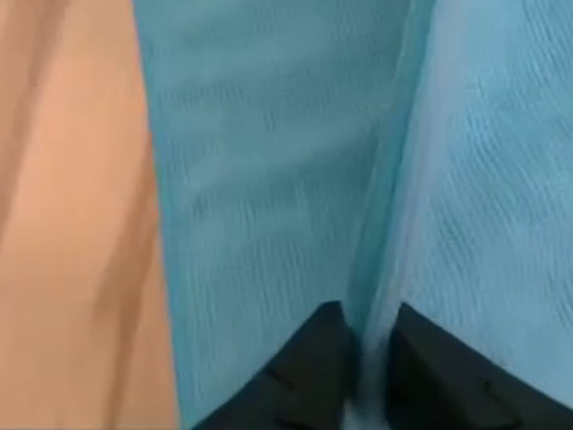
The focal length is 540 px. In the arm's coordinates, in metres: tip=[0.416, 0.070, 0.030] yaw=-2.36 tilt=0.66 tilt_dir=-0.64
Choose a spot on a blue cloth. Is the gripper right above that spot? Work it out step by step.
Blue cloth: pixel (443, 142)
Where the gripper would land: (361, 335)
Gap right in the picture ≈ 0.023 m
Gap up in the picture ≈ 0.050 m
Picture right, in the arm's axes = (cos(yaw), sin(yaw)) = (cos(-2.36), sin(-2.36)) = (-0.710, -0.704)
Picture up, in the arm's axes = (-sin(yaw), cos(yaw)) = (0.704, -0.710)
Move = gap right · picture right + gap up · picture up = 0.023 · (-0.710, -0.704) + 0.050 · (0.704, -0.710) = (0.019, -0.052) m
Goal = tip + move = (0.416, 0.070) + (0.019, -0.052) = (0.435, 0.018) m
Length of the move = √(0.019² + (-0.052)²) = 0.055 m
Lined up (within 0.02 m)? 0.055 ≥ 0.02, so no
